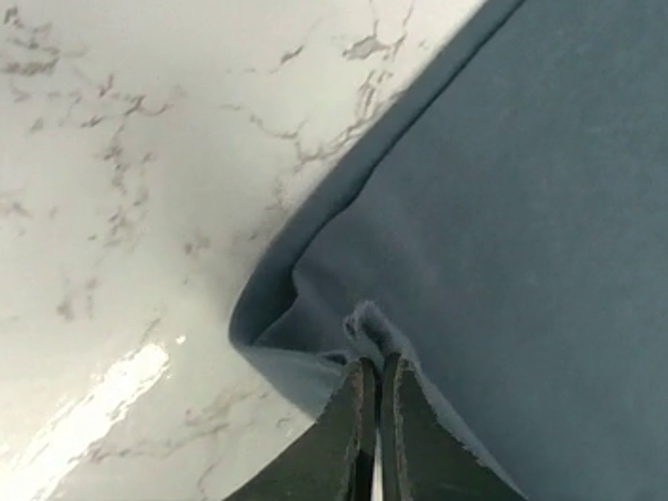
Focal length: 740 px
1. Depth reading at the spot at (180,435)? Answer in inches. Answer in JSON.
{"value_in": 8}
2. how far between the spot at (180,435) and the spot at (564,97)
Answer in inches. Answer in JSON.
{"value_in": 6}
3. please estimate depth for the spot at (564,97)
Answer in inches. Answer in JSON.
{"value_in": 9}
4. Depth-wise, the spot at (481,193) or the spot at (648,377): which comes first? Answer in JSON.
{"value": "spot at (481,193)"}
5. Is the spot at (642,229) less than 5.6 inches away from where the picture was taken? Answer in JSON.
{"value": false}
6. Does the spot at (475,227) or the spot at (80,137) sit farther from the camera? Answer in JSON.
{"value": "spot at (475,227)"}
